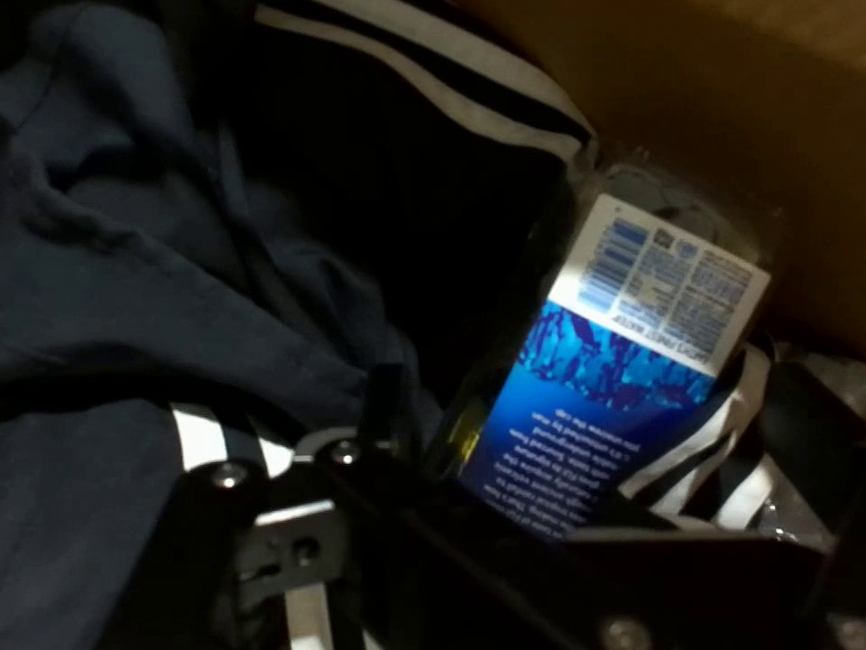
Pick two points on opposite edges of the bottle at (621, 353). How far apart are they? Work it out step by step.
Actual size ~ 5.0 cm
Edges: (541, 304), (702, 402)
Size in pixels = sqrt((702 - 541)**2 + (402 - 304)**2) = 188 px
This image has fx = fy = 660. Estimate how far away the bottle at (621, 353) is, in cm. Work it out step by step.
Depth = focal length * actual size / size in pixels = 660 * 5.0 / 188 = 17.6 cm
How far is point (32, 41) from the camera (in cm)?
15.8
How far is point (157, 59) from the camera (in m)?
0.164
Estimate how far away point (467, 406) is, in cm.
19.2
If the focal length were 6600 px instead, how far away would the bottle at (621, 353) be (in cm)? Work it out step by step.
Depth = focal length * actual size / size in pixels = 6600 * 5.0 / 188 = 175.5 cm
